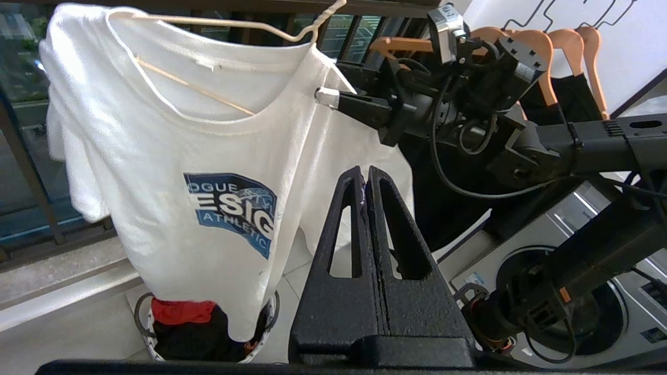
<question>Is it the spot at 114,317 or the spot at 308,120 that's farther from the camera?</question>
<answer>spot at 114,317</answer>
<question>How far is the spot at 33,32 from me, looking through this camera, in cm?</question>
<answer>62.9</answer>
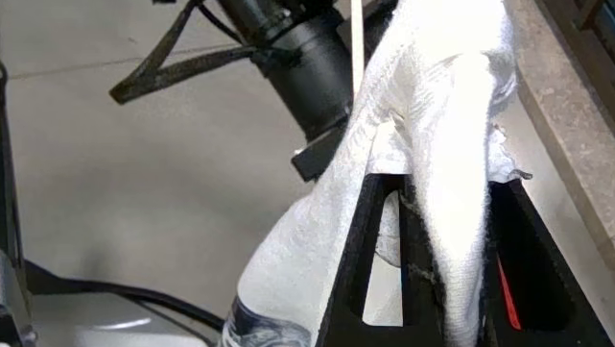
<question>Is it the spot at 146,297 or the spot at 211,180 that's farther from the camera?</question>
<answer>spot at 211,180</answer>
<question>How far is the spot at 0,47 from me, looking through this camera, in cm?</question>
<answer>133.7</answer>
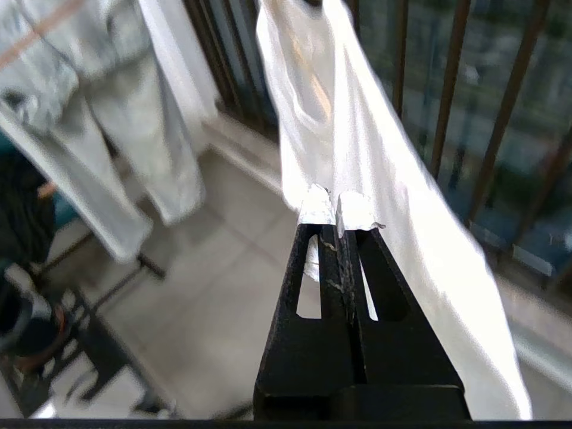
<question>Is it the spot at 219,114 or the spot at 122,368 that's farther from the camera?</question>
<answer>spot at 219,114</answer>
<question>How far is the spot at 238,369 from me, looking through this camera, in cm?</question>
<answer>143.8</answer>
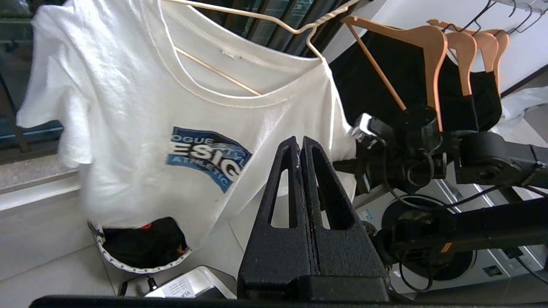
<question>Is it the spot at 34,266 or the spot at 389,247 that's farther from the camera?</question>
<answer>spot at 34,266</answer>
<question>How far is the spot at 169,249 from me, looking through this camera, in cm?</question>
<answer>110.9</answer>
